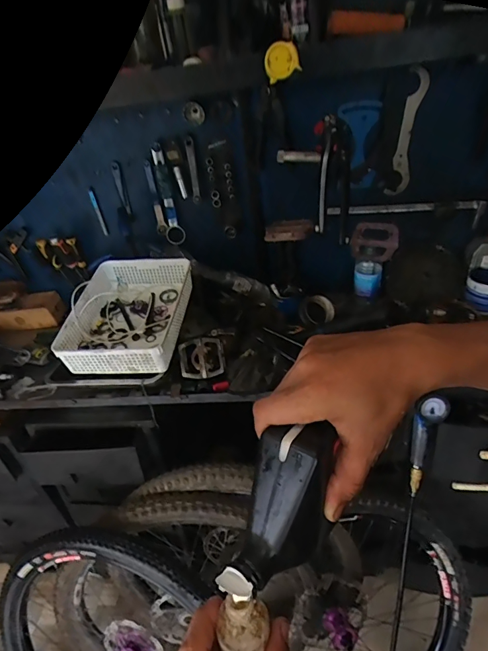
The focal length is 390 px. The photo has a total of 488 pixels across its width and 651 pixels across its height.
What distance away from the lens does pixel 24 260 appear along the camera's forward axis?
3.910 ft

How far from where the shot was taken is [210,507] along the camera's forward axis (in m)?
0.908

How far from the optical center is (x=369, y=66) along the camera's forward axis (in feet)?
2.692

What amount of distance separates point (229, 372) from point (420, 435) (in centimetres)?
43.0

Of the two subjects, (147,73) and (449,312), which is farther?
(449,312)

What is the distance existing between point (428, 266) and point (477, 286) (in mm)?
125

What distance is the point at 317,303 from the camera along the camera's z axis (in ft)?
3.518

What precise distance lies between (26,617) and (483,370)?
127.1 centimetres

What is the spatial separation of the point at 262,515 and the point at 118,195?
100.5cm

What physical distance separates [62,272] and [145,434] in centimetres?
55.8

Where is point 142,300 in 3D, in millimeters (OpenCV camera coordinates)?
(-269, -66, 1044)

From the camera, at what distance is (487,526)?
3.631 feet

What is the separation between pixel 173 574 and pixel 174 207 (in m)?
0.874

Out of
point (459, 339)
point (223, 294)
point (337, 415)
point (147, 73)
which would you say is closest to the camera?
point (337, 415)

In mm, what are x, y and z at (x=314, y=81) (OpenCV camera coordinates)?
(137, -474, 766)

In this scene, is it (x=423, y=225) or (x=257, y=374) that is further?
(x=423, y=225)

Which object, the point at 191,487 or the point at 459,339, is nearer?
the point at 459,339

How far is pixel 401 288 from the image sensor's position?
107.1cm

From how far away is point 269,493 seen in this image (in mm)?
289

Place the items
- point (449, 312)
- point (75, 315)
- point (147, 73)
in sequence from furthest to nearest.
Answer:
point (449, 312) > point (75, 315) > point (147, 73)

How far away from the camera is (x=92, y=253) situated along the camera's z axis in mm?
1188

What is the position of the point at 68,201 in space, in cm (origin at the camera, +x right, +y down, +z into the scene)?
(-49.0, -34.6, 110.0)

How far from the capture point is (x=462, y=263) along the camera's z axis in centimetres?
107.4
